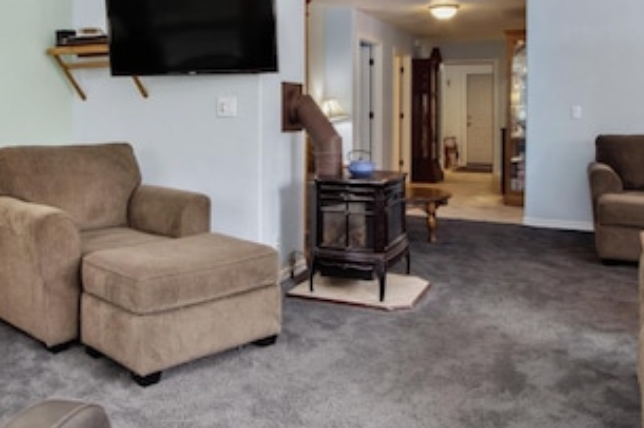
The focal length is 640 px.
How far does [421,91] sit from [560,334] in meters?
6.74

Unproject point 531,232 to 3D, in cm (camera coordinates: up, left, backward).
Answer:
(-13, -177, -580)

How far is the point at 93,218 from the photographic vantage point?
3334 mm

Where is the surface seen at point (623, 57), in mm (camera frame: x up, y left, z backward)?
(1366, -2556, -5668)

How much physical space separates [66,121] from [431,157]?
666cm

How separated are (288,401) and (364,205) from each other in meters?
1.42

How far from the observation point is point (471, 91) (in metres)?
11.3

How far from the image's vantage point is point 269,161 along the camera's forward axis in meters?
3.75

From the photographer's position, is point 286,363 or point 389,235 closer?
point 286,363

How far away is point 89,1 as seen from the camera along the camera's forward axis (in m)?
3.85

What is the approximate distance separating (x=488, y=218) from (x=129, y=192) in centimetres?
404

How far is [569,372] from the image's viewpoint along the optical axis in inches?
112

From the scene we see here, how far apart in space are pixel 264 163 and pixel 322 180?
1.17 ft

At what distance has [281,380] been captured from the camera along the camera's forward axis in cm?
262

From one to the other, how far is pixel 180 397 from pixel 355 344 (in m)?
0.91

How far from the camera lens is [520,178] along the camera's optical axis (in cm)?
731

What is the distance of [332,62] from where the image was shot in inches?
272

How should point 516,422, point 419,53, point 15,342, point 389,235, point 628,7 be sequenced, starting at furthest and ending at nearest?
point 419,53 → point 628,7 → point 389,235 → point 15,342 → point 516,422

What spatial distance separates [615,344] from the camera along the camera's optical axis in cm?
318

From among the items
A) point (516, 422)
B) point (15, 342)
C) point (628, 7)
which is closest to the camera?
point (516, 422)

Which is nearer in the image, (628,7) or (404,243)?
(404,243)

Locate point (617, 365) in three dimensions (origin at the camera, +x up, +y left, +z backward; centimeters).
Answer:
(-61, -121, -293)
